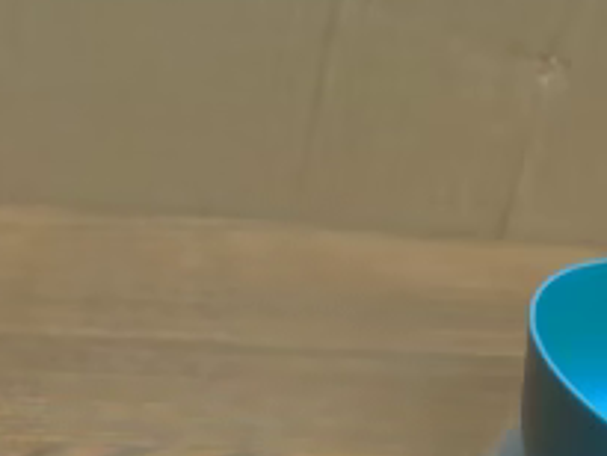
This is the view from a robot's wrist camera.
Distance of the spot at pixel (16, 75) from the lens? 57.5 cm
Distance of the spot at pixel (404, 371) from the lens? 48.6 cm
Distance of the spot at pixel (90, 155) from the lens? 60.1 cm
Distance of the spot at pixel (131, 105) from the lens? 59.4 cm
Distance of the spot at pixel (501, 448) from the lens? 36.7 cm
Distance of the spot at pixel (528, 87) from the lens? 64.1 cm
